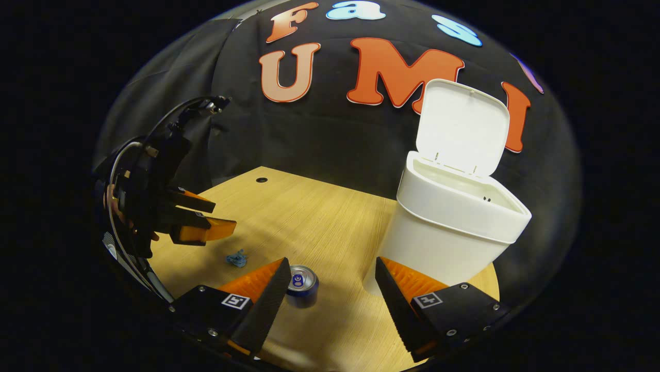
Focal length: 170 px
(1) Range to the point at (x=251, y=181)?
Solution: ~63.5 centimeters
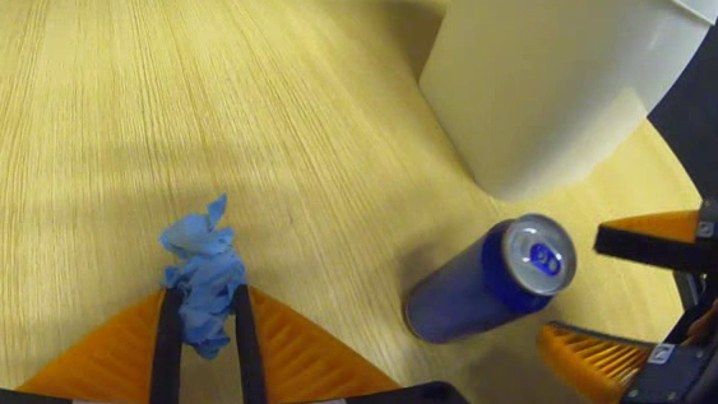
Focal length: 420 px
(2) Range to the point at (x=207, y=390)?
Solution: ~23.2 centimeters
